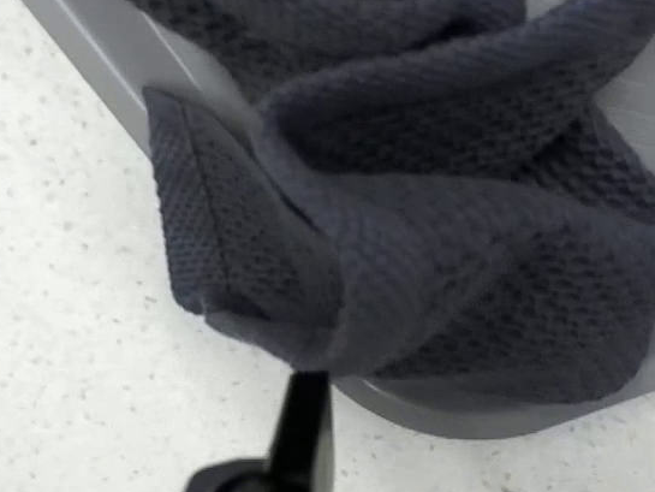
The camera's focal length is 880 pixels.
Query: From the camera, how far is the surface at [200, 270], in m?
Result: approximately 0.270 meters
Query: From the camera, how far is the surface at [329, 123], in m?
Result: approximately 0.181 meters
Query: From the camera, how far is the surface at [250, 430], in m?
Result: approximately 0.341 meters
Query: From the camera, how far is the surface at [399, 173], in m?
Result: approximately 0.192 meters
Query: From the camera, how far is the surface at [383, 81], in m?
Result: approximately 0.177 meters
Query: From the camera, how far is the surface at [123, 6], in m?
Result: approximately 0.260 meters
